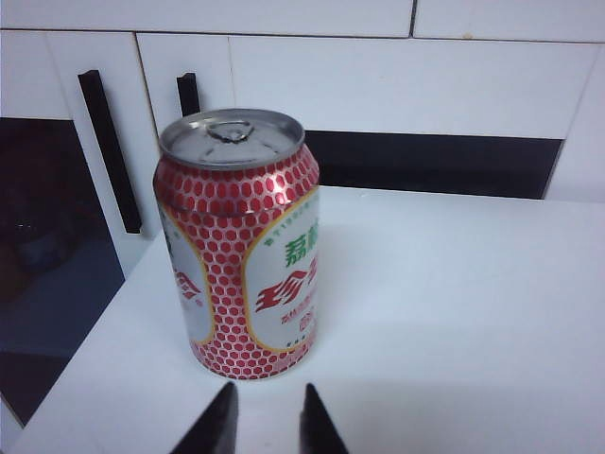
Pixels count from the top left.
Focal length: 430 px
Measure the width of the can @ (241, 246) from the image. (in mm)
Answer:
60 mm, roughly.
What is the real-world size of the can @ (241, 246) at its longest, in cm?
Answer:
That's around 12.3 cm.
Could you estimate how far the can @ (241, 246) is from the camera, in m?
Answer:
Close to 0.155 m.
